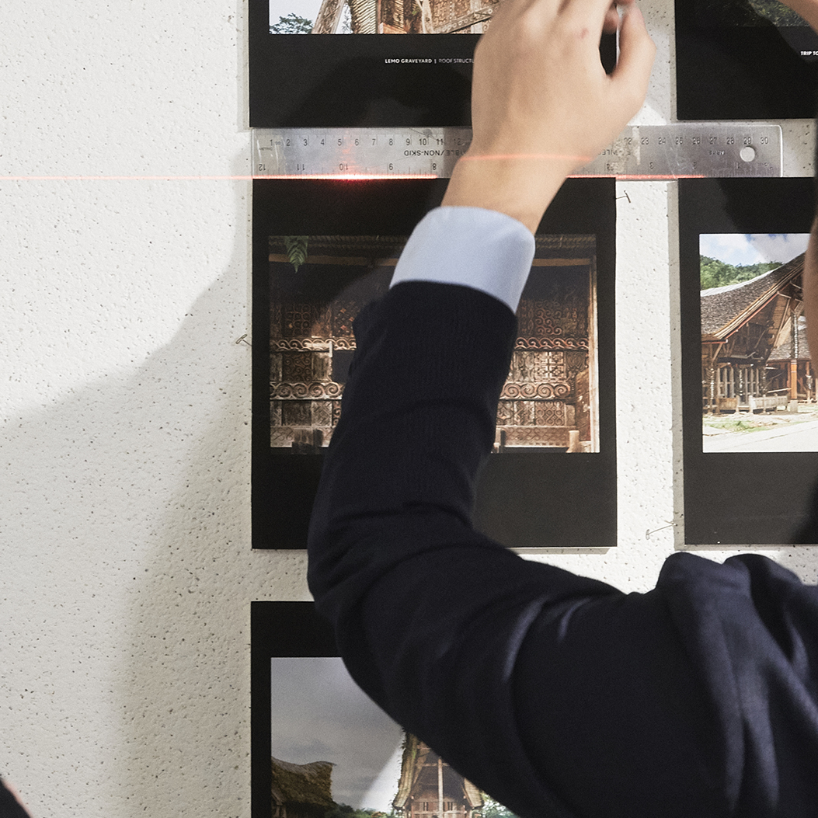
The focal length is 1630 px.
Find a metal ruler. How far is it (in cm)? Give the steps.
Pixel: (447, 145)
Opposite edges: (256, 154), (778, 154)
Apparent size = 778 - 256 = 522 px
Physical size ≈ 30.9 cm
Depth = focal length · physical size / apparent size = 1630 · 30.9 / 522 = 96.5 cm
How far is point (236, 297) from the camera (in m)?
0.960
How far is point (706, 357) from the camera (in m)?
0.960
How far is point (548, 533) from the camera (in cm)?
95.5
